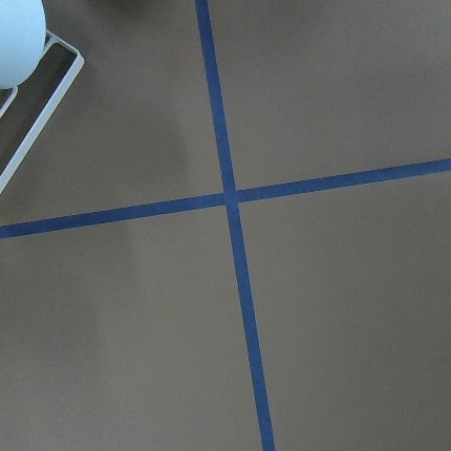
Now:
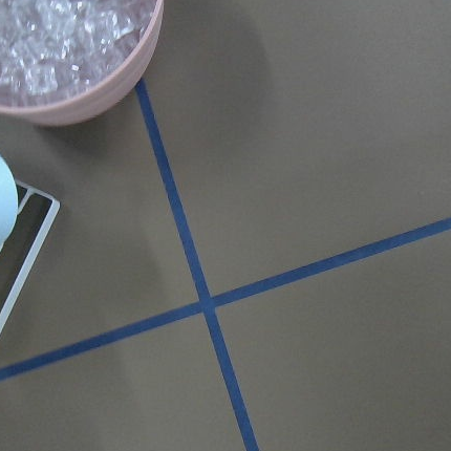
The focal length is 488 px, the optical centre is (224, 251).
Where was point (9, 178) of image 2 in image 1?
[40, 5]
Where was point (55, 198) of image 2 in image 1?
[79, 53]
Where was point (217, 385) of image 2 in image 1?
[227, 283]
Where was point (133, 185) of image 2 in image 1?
[170, 52]
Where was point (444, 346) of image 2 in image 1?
out of view
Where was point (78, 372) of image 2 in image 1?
[82, 245]
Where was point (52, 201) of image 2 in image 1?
[77, 56]
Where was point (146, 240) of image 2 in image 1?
[175, 117]
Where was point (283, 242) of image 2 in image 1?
[323, 145]
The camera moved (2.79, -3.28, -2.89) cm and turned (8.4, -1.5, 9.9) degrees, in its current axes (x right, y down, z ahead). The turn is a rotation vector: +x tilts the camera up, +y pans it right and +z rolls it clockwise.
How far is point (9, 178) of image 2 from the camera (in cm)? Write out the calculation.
Match in image 1: (40, 5)
Lens distortion: small
Without the rotation = (40, 5) rotated by (-8.4, 1.5, -9.9) degrees = (33, 122)
Shift in y = 122 - 178 = -56 px
Pixels from centre = 122 - 251 = -129 px
Depth = (focal length × move down - pixels from centre × move ahead) / shift = (488 × (-3.28) - (-129) × (-2.89)) / (-56) = (-1600.64 - 372.81) / (-56) = -1973.45 / (-56) = 35.2 cm
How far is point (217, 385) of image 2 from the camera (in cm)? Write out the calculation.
Match in image 1: (227, 283)
Lens distortion: small
Without the rotation = (227, 283) rotated by (-8.4, 1.5, -9.9) degrees = (252, 354)
Shift in x = 252 - 217 = 35 px
Pixels from centre = 252 - 224 = 28 px
Depth = (focal length × move right - pixels from centre × move ahead) / shift = (488 × 2.79 - 28 × (-2.89)) / 35 = (1361.52 - (-80.92)) / 35 = 1442.44 / 35 = 41.2 cm
